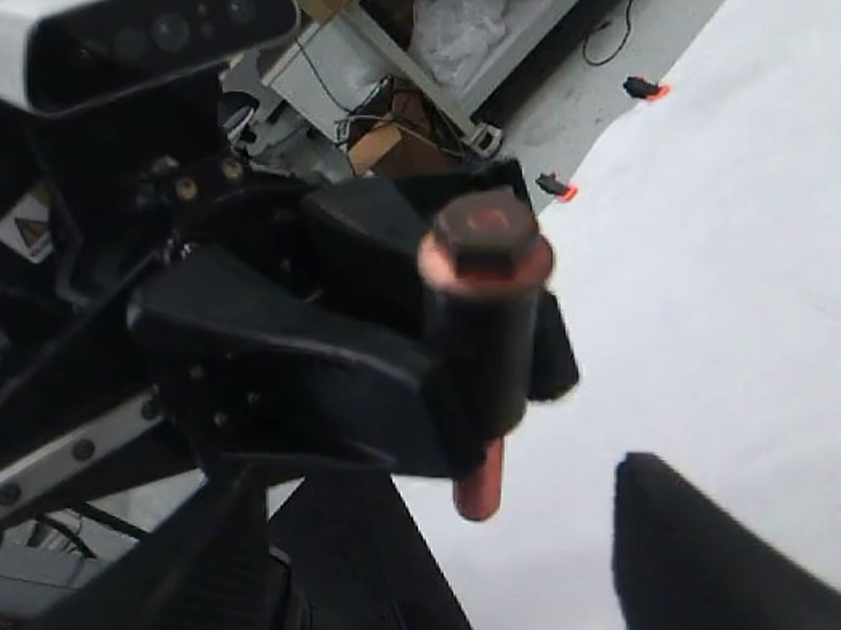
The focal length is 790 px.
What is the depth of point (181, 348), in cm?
12.7
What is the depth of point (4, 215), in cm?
18.6
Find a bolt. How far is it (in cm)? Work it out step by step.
Pixel: (484, 230)
Endpoints: (450, 254), (531, 213)
Span in the image = √((531 − 450)² + (254 − 213)²) = 91 px
Real span ≈ 1.3 cm
Distance from the camera = focal length × real span ÷ span in the image = 790 × 1.3 ÷ 91 = 11.3 cm
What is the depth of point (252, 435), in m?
0.14
